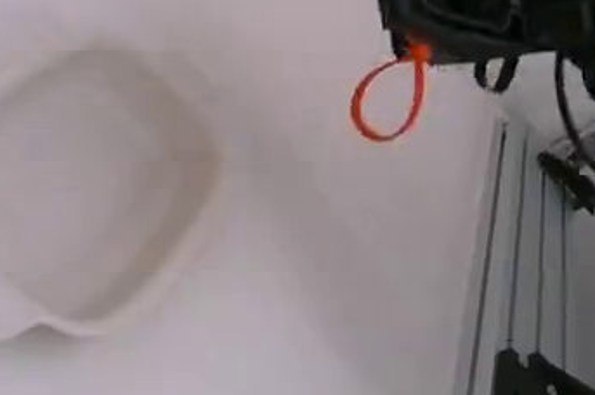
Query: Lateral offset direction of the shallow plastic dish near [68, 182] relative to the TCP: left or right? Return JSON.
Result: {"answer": "left"}
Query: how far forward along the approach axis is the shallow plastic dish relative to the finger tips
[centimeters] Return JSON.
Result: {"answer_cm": 28.4}
